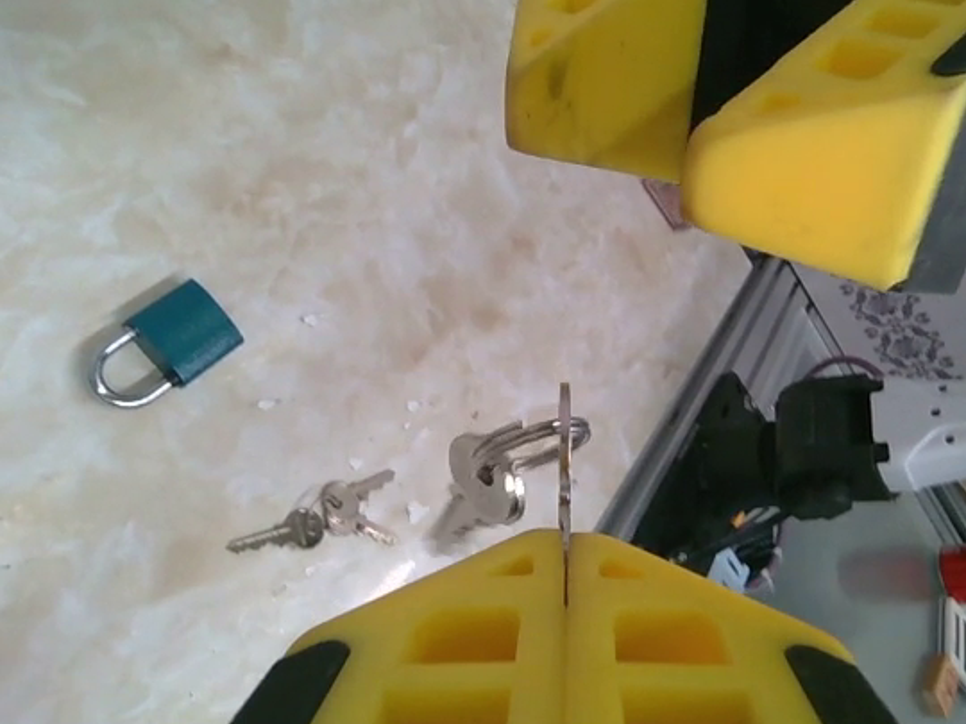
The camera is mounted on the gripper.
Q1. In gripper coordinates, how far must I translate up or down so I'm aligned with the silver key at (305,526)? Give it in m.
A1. The gripper should go 0.165 meters down.

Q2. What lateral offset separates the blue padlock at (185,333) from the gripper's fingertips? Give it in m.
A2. Best guess: 0.167 meters left.

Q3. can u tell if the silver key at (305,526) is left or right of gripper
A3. Confirmed: left.

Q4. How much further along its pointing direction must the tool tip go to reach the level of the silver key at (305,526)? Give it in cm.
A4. About 18.4 centimeters along the axis.

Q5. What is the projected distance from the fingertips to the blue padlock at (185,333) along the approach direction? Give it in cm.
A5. Around 20.1 centimeters forward.

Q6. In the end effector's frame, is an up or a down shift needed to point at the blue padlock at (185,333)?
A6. Move the gripper down.

